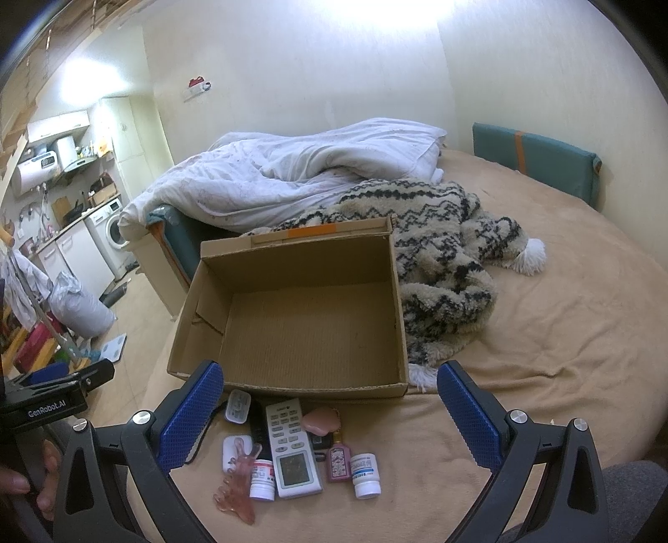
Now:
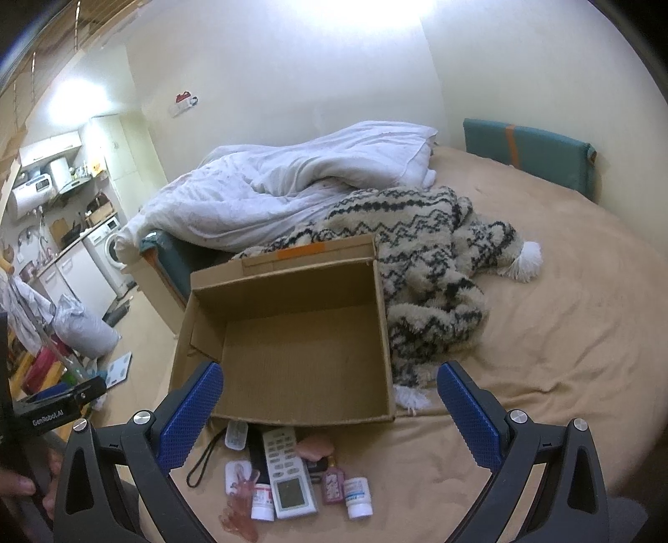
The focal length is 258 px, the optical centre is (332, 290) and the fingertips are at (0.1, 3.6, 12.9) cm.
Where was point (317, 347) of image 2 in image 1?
[327, 321]
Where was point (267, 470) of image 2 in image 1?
[269, 444]
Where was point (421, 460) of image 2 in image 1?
[430, 438]
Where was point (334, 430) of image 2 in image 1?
[341, 405]
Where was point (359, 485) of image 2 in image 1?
[368, 461]
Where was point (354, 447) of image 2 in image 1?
[361, 422]
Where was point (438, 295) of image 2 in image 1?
[448, 277]
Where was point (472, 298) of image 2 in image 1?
[482, 280]
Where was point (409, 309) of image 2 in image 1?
[421, 288]
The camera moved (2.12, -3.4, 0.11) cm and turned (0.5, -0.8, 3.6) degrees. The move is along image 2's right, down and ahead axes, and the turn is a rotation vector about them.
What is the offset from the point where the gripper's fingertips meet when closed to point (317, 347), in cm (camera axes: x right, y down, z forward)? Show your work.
Same point in image 1: (327, 321)
Lens distortion: small
With the camera's turn undone = (327, 321) rotated by (-0.5, 0.8, -3.6) degrees = (333, 323)
Parallax in y = 323 − 347 = -24 px
Pixels from centre = 323 − 290 = 33 px
Depth = (focal length × move down − pixels from centre × move ahead) / parallax = (258 × (-3.4) − 33 × 0.11) / (-24) = (-877.2 − 3.63) / (-24) = -880.83 / (-24) = 36.7 cm
Right of the camera ≈ -2.1 cm
Down from the camera ≈ 8.3 cm
Offset = (right, down, depth) − fingertips = (-2.1, 8.3, 36.7) − (0.1, 3.6, 12.9) = (-2.2, 4.7, 23.8) cm
Between the fingers? no
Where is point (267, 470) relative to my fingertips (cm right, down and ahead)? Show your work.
Same point in image 1: (269, 444)
Lens distortion: too large to triangulate
Depth ≈ 24.4 cm
Right of the camera ≈ -7.7 cm
Down from the camera ≈ 21.4 cm
Offset = (right, down, depth) − fingertips = (-7.7, 21.4, 24.4) − (0.1, 3.6, 12.9) = (-7.8, 17.8, 11.5) cm
Between the fingers? no
